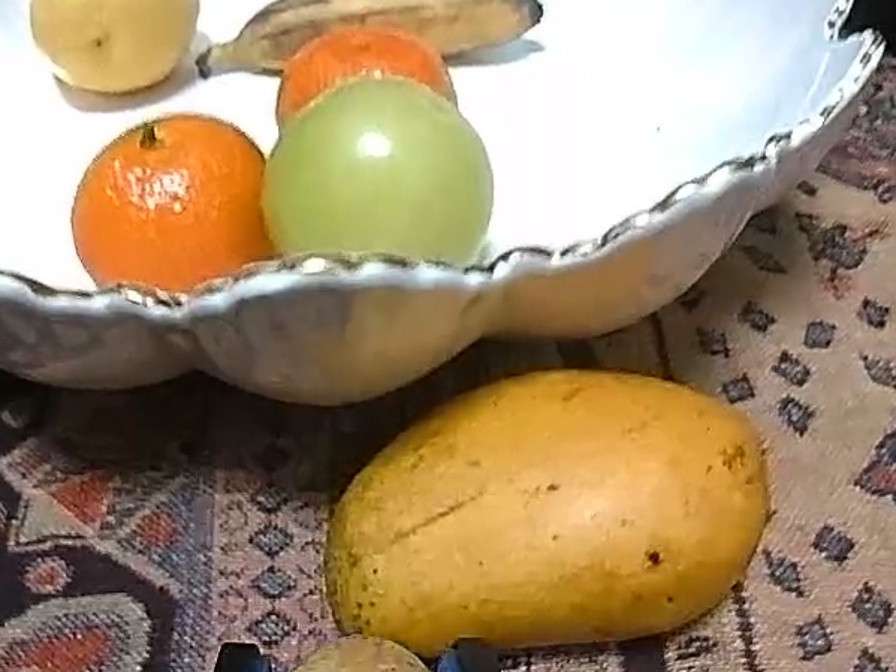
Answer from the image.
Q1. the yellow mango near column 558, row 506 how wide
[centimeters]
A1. The width across the yellow mango near column 558, row 506 works out to 4.5 centimeters.

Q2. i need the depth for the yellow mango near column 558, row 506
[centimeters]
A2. The yellow mango near column 558, row 506 lies at roughly 13.8 centimeters from the camera.

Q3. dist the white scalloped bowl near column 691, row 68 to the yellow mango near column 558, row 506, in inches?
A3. Between the white scalloped bowl near column 691, row 68 and the yellow mango near column 558, row 506, the distance is 6.6 inches.

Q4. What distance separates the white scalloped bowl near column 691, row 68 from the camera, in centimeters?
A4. The distance from the camera to the white scalloped bowl near column 691, row 68 is 23.8 centimeters.

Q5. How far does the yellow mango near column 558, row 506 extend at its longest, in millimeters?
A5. The real-world length of the yellow mango near column 558, row 506 comes to approximately 73 millimeters.

